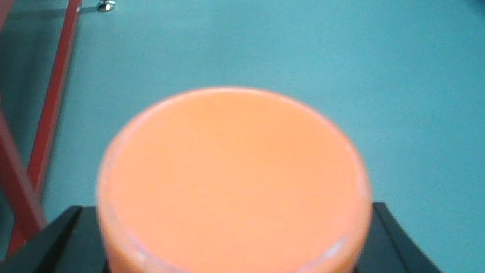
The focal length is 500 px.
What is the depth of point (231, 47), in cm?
191.6
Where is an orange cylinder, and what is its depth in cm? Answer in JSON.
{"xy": [236, 198], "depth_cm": 8.6}
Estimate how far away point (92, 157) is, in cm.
150.8
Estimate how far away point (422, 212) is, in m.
1.34
